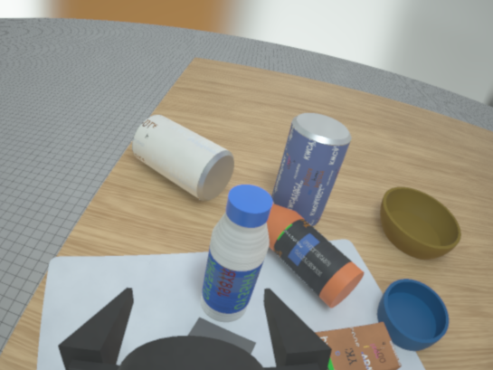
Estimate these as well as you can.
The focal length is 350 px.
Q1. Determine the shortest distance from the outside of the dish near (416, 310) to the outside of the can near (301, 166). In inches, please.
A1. 4.6

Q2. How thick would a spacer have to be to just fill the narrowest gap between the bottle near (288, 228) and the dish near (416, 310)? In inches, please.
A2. 1.1

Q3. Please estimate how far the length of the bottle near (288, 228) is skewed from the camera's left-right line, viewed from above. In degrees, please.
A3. 52

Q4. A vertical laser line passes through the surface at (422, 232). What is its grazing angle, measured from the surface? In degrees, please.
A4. 90

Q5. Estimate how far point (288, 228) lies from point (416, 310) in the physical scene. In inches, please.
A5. 6.6

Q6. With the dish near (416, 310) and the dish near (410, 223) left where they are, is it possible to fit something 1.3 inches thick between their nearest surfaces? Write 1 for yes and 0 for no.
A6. 1

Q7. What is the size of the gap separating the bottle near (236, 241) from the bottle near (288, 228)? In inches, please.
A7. 2.0

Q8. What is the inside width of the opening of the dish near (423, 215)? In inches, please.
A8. 4.4

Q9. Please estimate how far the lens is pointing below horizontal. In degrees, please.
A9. 36

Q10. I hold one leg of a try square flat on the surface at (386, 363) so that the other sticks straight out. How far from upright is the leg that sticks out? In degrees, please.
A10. 1

